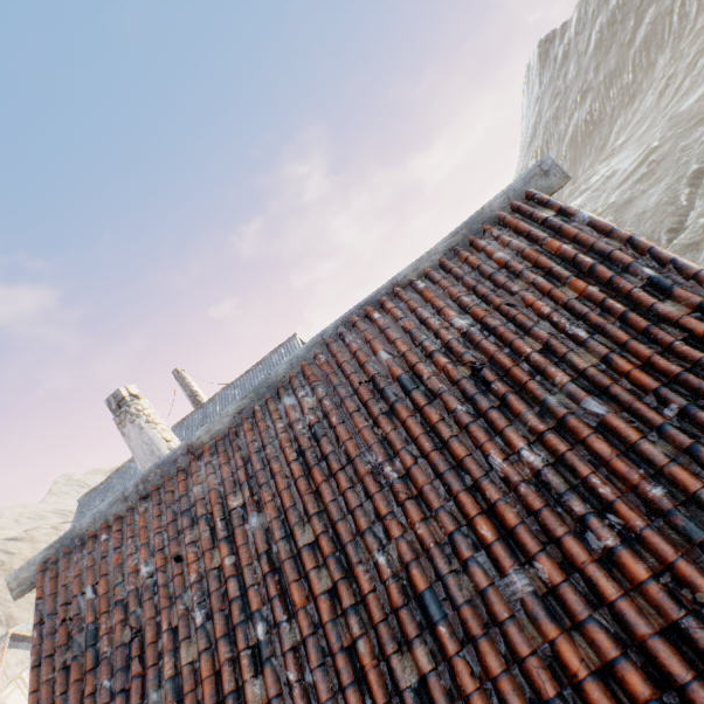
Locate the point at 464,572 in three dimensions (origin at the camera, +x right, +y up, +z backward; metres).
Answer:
(0.81, -1.59, -2.71)

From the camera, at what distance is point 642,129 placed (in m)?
53.3

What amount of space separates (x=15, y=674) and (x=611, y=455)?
42.8m

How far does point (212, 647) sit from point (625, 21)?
106m

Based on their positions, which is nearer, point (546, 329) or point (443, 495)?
point (443, 495)

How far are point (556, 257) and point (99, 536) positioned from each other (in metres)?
6.15

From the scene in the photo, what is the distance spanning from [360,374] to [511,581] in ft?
7.26

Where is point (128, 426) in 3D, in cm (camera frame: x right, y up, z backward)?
(-436, -145, -720)

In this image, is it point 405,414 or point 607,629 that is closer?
point 607,629

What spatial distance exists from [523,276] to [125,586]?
17.5 ft

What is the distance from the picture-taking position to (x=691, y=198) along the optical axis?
1165 inches

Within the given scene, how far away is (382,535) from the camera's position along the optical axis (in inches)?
122

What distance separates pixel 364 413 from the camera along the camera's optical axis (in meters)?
3.79

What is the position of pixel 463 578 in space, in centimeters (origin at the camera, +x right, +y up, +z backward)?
(80, -162, -270)

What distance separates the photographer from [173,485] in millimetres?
4500

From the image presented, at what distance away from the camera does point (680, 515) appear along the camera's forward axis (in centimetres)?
232

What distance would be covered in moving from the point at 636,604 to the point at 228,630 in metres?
3.10

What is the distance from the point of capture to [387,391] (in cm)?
374

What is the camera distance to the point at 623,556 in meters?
2.34

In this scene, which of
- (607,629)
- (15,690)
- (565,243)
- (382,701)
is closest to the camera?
(607,629)

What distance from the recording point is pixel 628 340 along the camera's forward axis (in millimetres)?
2997

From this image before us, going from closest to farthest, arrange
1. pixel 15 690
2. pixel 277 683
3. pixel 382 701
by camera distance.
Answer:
1. pixel 382 701
2. pixel 277 683
3. pixel 15 690

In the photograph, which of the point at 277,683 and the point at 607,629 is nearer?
the point at 607,629
